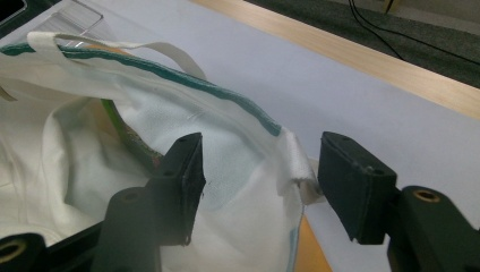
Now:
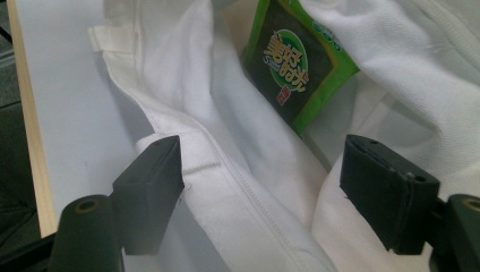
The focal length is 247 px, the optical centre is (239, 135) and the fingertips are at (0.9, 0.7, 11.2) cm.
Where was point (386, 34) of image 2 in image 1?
[157, 120]
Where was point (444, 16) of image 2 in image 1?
[187, 96]
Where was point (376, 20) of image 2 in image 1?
[145, 114]
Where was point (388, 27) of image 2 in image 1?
[155, 115]
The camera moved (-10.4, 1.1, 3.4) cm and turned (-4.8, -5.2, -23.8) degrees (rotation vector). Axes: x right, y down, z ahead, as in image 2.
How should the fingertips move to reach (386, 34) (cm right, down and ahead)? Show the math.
Match in image 1: (157, 120)
Lens distortion: small
Corrected for the turn = (157, 120) rotated by (4.8, 5.2, 23.8) degrees = (197, 73)
Parallax in x = 197 − 386 = -189 px
Pixels from centre = 197 − 239 = -42 px
Depth = (focal length × move right − pixels from centre × move ahead) / parallax = (247 × (-10.4) − (-42) × 3.4) / (-189) = (-2568.8 − (-142.8)) / (-189) = -2426 / (-189) = 12.8 cm
Right of the camera = (x − centre x) × depth / focal length = (386 − 239) × 12.8 / 247 = 7.6 cm
Down from the camera = (y − centre y) × depth / focal length = (34 − 135) × 12.8 / 247 = -5.2 cm
From the fingertips = (right, down, depth) − fingertips = (7.6, -5.2, 12.8) − (0.9, 0.7, 11.2) = (6.7, -5.9, 1.6) cm
Would closing now pinch that exact spot? no
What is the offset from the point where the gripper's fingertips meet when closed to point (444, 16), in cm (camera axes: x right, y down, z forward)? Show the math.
Match in image 1: (187, 96)
Lens distortion: small
Corrected for the turn = (187, 96) rotated by (4.8, 5.2, 23.8) degrees = (233, 62)
Parallax in x = 233 − 444 = -211 px
Pixels from centre = 233 − 239 = -6 px
Depth = (focal length × move right − pixels from centre × move ahead) / parallax = (247 × (-10.4) − (-6) × 3.4) / (-211) = (-2568.8 − (-20.4)) / (-211) = -2548.4 / (-211) = 12.1 cm
Right of the camera = (x − centre x) × depth / focal length = (444 − 239) × 12.1 / 247 = 10.0 cm
Down from the camera = (y − centre y) × depth / focal length = (16 − 135) × 12.1 / 247 = -5.8 cm
From the fingertips = (right, down, depth) − fingertips = (10.0, -5.8, 12.1) − (0.9, 0.7, 11.2) = (9.1, -6.5, 0.9) cm
Would closing now pinch that exact spot? no
